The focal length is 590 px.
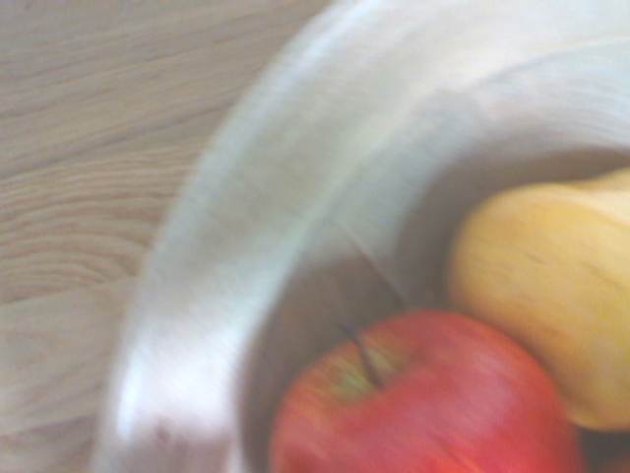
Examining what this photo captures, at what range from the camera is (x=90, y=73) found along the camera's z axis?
259 millimetres

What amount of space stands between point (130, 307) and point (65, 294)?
0.028 metres

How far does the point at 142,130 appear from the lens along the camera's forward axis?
0.846 feet

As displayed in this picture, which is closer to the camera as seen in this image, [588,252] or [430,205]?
[588,252]

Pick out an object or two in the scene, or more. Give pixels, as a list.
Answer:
- red apple (433, 404)

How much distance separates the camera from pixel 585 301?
0.607ft

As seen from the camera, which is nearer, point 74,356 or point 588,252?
point 588,252

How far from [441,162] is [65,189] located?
0.519 feet

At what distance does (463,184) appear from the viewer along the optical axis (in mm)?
243

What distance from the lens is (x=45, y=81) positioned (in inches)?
10.17

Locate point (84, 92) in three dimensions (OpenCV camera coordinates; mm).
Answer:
(-99, -63, 258)

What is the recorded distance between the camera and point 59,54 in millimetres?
259

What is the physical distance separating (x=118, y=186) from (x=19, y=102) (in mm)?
56

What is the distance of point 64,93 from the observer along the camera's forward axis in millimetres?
258

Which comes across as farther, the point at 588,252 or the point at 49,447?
the point at 49,447

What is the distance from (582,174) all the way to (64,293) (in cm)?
21.8

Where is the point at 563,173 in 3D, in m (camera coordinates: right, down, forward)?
(0.100, -0.026, 0.242)

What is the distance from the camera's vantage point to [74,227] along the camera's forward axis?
254 mm
